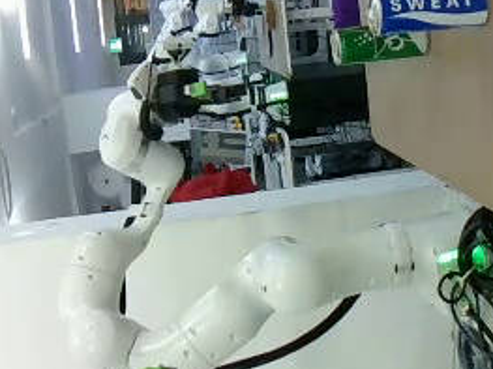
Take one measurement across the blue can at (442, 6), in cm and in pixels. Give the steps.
True size: about 13.7 cm
Edge pixels: (367, 13), (487, 3)
Size in the image = sqrt((487 - 367)^2 + (13 - 3)^2) = 120 px
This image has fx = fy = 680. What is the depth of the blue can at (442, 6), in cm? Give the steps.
Depth = focal length * true size / size in the image = 680 * 13.7 / 120 = 77.6 cm
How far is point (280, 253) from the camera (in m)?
1.073
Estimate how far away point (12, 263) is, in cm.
191.8
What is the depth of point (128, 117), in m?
1.238
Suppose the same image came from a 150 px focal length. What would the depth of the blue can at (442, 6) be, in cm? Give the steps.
Depth = focal length * true size / size in the image = 150 * 13.7 / 120 = 17.1 cm
